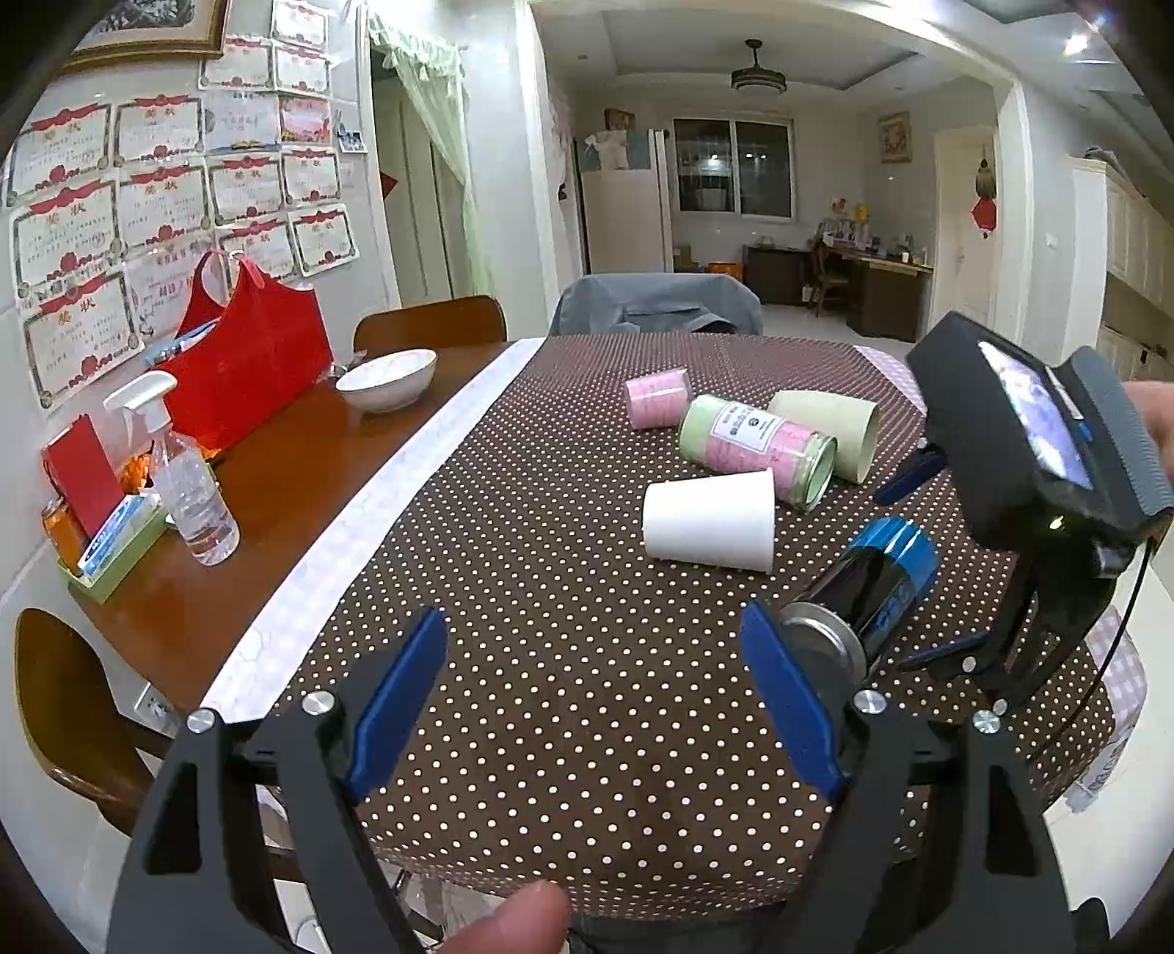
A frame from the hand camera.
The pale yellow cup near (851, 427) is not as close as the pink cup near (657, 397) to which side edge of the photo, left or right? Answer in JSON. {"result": "left"}
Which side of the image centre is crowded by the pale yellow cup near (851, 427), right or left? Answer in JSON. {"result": "right"}
